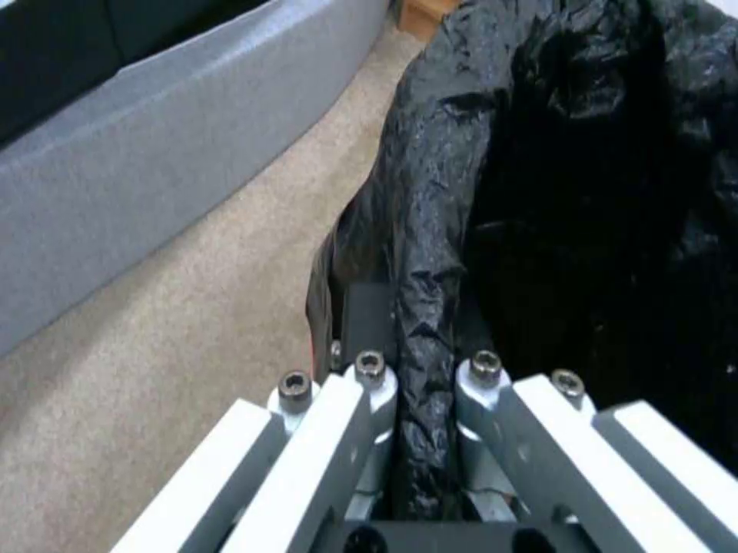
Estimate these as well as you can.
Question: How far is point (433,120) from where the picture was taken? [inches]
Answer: 4.6 inches

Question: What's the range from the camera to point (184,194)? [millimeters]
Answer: 510 millimeters

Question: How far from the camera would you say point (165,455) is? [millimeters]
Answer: 413 millimeters

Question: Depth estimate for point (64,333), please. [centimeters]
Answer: 44.9 centimeters

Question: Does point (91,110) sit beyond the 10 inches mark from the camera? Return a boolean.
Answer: true

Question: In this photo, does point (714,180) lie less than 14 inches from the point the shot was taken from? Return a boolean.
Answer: true

